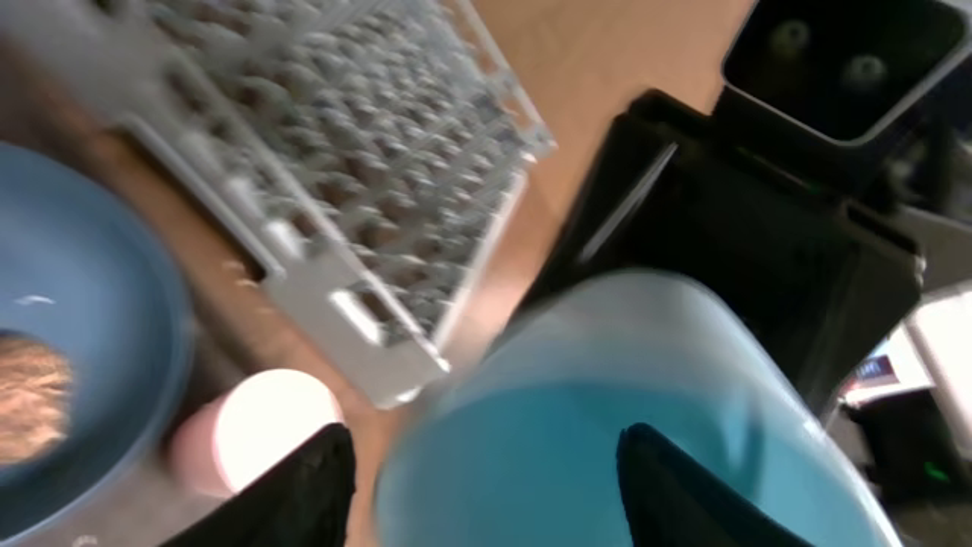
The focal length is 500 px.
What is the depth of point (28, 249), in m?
0.287
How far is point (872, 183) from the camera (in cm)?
13.5
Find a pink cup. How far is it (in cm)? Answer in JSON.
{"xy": [258, 423], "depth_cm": 28.0}
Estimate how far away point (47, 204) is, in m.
0.283
